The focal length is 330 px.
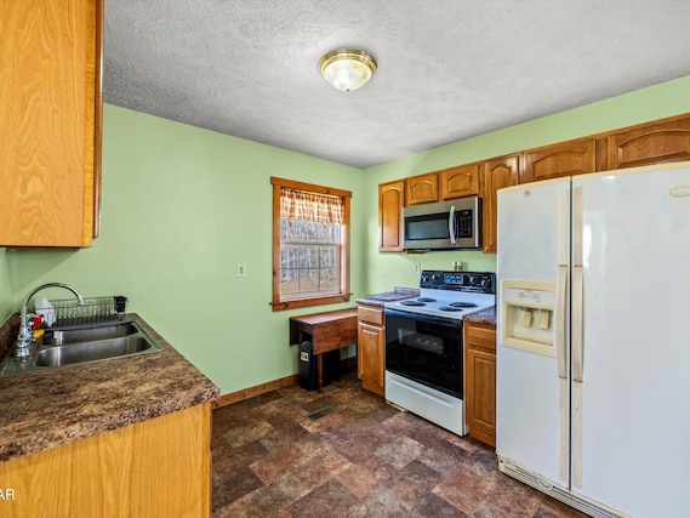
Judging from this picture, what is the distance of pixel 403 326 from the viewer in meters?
2.77

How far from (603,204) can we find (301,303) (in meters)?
2.70

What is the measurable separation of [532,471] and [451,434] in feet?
2.12

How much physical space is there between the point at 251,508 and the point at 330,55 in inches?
98.1

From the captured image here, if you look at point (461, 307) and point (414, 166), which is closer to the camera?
point (461, 307)

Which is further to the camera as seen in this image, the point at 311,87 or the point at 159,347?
the point at 311,87

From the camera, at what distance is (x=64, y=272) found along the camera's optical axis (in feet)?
7.52

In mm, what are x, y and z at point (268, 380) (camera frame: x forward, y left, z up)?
(3255, 758, -1210)

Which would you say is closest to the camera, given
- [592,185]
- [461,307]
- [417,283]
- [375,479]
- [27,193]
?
[27,193]

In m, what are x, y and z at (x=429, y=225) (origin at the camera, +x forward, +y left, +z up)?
(3.00, -0.79, 0.31)

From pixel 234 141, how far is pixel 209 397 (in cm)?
255

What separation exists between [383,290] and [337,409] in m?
1.51

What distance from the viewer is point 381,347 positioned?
3.01 metres

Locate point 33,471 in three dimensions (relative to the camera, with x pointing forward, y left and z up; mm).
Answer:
(856, 808, -551)

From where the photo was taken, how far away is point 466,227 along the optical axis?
273cm

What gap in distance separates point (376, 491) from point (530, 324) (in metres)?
1.33

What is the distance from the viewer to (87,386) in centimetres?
113

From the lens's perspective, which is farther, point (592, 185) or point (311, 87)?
point (311, 87)

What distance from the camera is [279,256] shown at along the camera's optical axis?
334 cm

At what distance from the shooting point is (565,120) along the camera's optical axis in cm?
244

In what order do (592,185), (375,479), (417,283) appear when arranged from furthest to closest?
(417,283)
(375,479)
(592,185)

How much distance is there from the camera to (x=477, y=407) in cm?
232

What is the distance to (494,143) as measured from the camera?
9.41 feet
